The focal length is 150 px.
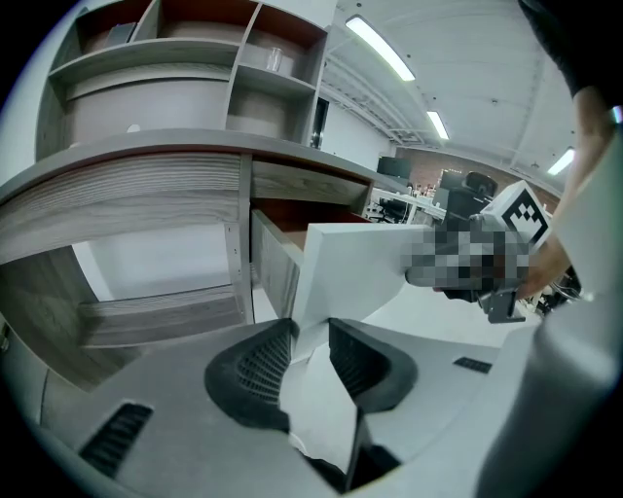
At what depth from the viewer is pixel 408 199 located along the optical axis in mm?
1786

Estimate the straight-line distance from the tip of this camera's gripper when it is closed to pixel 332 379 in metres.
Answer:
0.57

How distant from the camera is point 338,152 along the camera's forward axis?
3255 mm

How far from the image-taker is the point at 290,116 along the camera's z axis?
42.4 centimetres

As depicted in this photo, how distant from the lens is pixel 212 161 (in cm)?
10.6

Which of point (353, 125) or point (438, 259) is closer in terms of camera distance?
point (438, 259)

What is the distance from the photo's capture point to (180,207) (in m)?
0.11

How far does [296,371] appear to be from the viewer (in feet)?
1.50

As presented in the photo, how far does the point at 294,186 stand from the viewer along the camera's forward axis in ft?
0.59

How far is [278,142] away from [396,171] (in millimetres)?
2520

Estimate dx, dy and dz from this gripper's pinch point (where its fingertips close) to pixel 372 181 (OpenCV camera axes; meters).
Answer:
(0.091, -0.162, 0.105)

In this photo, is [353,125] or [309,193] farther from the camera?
[353,125]

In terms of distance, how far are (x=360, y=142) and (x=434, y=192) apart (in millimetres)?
2796

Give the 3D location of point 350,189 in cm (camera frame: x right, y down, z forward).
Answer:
(6.6, -9.9, 23.0)

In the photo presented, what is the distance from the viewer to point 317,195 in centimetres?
21.3

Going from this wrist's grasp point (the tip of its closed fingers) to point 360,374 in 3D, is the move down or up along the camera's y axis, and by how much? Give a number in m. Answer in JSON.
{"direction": "down", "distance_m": 0.022}

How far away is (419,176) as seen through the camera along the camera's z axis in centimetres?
370.2

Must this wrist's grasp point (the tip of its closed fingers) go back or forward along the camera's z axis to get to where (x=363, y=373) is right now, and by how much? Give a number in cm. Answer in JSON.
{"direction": "back", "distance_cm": 4.4}

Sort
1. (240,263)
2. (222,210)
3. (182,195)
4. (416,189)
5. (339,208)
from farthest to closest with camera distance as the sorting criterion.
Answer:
1. (416,189)
2. (339,208)
3. (240,263)
4. (222,210)
5. (182,195)

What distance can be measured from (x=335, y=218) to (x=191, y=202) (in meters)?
0.23

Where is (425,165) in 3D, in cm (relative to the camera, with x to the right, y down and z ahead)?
(352.1, -254.0, 345.3)

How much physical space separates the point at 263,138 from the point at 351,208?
0.22 metres

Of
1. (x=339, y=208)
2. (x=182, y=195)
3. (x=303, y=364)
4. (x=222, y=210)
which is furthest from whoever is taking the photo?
(x=303, y=364)

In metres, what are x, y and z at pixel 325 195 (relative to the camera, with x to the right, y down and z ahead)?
(0.023, -0.082, 0.220)

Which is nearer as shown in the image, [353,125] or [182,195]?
[182,195]

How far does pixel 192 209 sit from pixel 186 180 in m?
0.03

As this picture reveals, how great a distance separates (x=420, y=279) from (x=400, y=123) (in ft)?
15.25
